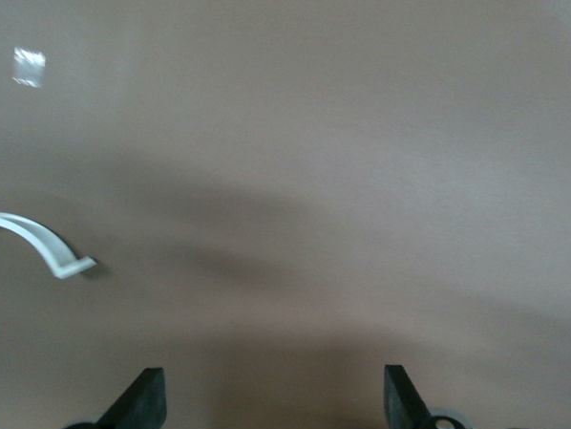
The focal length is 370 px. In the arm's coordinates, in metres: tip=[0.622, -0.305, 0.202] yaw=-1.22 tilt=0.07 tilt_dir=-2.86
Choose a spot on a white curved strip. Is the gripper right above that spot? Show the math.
White curved strip: at (55, 253)
Spot straight below the gripper: (290, 262)
Error right in the picture ≈ -0.228 m
Error up in the picture ≈ 0.015 m
Picture right, in the arm's axes = (cos(yaw), sin(yaw)) = (cos(-1.22), sin(-1.22)) = (0.344, -0.939)
Picture up, in the arm's axes = (-sin(yaw), cos(yaw)) = (0.939, 0.344)
Move = error right × picture right + error up × picture up = -0.228 × (0.344, -0.939) + 0.015 × (0.939, 0.344) = (-0.064, 0.219) m
New position = tip + move = (0.622, -0.305) + (-0.064, 0.219) = (0.558, -0.086) m
Distance to move = √((-0.064)² + 0.219²) = 0.228 m
Lined up (within 0.02 m)? 0.228 ≥ 0.02, so no
